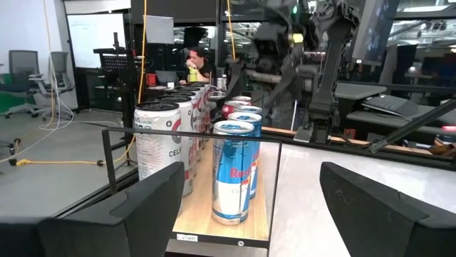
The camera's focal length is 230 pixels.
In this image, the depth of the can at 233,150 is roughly 0.28m.
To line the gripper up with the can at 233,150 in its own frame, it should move 0.01m to the left and 0.06m down.
